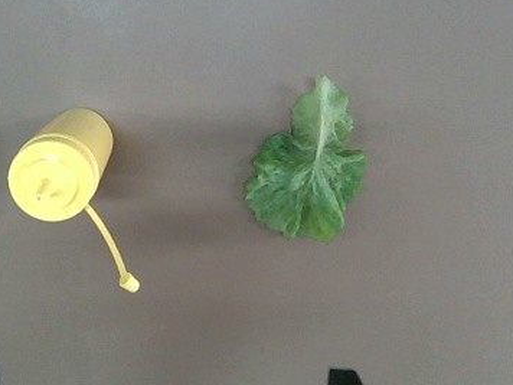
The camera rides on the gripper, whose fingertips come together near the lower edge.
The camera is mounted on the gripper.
nearest fingertip candidate the lettuce near (306, 180) vs the soft yellow mustard bottle near (59, 166)	soft yellow mustard bottle
